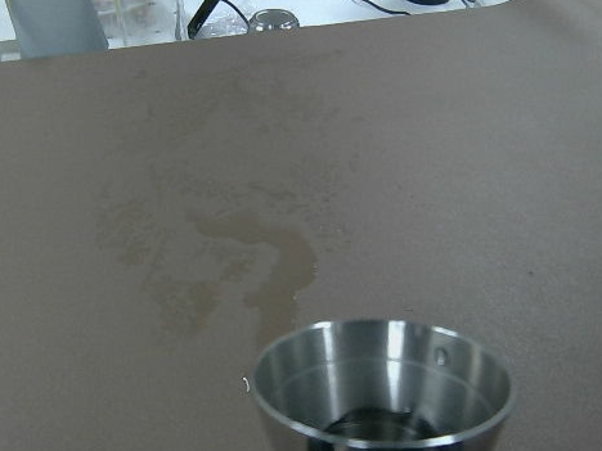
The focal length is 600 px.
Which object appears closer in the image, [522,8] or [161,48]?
[161,48]

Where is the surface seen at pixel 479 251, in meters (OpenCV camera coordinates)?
(0.094, 0.014, 0.311)

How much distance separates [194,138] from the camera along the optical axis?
39.2 cm

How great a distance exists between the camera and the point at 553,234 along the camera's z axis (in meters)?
0.32

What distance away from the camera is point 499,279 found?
11.64 inches

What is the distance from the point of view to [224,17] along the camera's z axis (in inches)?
30.46

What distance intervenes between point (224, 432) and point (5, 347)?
0.356 ft

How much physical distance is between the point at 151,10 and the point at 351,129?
0.24m

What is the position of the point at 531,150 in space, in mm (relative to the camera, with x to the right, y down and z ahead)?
(148, -48, 381)

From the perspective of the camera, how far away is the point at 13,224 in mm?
329

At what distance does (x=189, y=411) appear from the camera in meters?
0.24

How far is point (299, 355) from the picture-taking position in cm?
19.9

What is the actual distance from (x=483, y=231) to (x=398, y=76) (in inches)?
7.07

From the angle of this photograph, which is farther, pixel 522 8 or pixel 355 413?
pixel 522 8

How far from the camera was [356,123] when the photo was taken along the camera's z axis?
0.41m

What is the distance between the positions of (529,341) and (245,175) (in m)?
0.19

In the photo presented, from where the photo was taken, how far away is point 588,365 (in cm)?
25.6

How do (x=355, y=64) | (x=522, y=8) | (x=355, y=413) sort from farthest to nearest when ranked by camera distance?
1. (x=522, y=8)
2. (x=355, y=64)
3. (x=355, y=413)

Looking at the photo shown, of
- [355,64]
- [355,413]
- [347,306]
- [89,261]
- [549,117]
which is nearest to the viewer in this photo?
[355,413]

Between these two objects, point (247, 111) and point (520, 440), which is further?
point (247, 111)

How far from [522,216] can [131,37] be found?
0.38 metres

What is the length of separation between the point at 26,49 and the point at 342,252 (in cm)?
35.8

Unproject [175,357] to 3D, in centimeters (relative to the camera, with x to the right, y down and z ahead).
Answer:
(-5.5, 5.8, 26.1)
